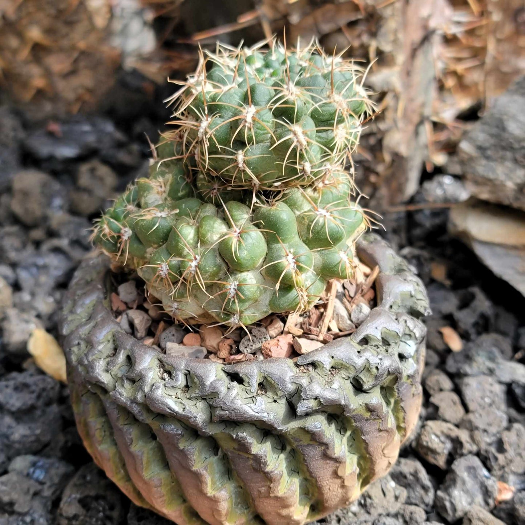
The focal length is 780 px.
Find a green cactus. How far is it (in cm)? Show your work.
Pixel: (257, 212)
Opposite edges: (173, 315), (326, 56)
Span in the image = √((326 − 173)² + (315 − 56)²) = 301 px
Real span ≈ 7.5 cm
Distance = focal length × real span ÷ span in the image = 780 × 7.5 ÷ 301 = 19.4 cm
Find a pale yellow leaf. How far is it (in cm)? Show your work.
Pixel: (47, 354)
Opposite edges: (33, 330), (64, 382)
Span in the image = √((64 − 33)² + (382 − 330)²) = 61 px
Real span ≈ 2.1 cm
Distance = focal length × real span ÷ span in the image = 780 × 2.1 ÷ 61 = 26.9 cm
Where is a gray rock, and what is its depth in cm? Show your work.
Pixel: (73, 138)
Opposite edges: (24, 147), (117, 131)
Span in the image = √((117 − 24)² + (147 − 131)²) = 94 px
Real span ≈ 4.2 cm
Distance = focal length × real span ÷ span in the image = 780 × 4.2 ÷ 94 = 34.9 cm
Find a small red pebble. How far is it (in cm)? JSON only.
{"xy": [279, 346], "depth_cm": 20.0}
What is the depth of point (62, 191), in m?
0.333
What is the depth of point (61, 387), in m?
0.262
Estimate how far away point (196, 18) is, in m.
0.324
